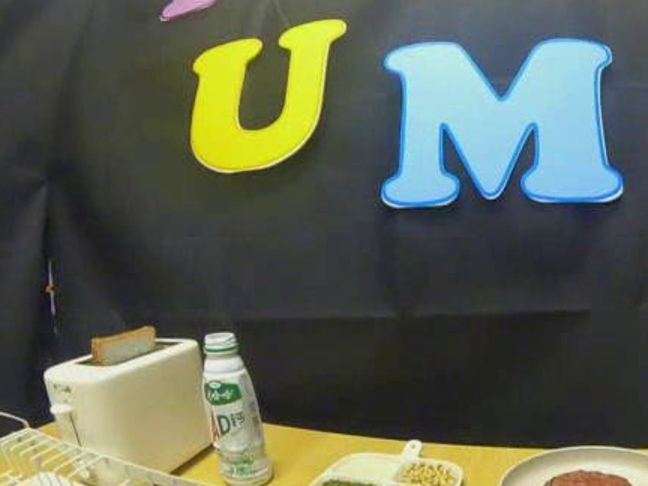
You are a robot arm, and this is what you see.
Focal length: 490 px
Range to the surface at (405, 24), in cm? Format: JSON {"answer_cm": 76.9}
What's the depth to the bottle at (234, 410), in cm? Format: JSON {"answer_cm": 51.6}
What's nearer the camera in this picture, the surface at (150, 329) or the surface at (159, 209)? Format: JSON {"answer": "surface at (150, 329)"}
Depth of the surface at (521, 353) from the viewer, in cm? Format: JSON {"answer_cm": 64.6}
